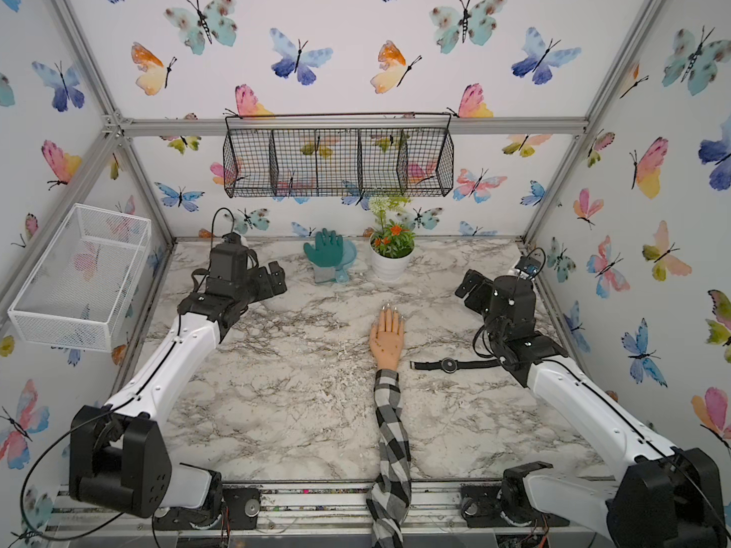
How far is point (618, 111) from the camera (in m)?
0.900
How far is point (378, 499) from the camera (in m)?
0.717
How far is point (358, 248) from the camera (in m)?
1.212
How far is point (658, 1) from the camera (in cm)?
74.0
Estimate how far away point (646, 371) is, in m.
0.807
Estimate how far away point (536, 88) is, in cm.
89.9
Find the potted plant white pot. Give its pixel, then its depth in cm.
(392, 247), 102.6 cm
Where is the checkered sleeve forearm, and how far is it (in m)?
(389, 497), 0.707 m
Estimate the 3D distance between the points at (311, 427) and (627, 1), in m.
1.109
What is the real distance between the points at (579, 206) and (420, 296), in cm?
49.0
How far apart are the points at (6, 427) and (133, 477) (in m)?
0.439
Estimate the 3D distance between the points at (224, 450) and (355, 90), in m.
0.882
